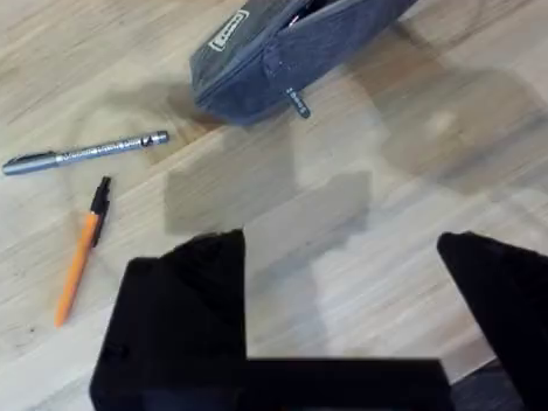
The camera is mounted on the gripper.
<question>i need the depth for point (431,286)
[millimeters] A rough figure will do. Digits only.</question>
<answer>448</answer>
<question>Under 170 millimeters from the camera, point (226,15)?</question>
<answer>no</answer>
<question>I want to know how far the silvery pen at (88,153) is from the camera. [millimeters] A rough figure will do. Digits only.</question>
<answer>364</answer>
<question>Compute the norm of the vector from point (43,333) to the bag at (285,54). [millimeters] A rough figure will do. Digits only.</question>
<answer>328</answer>
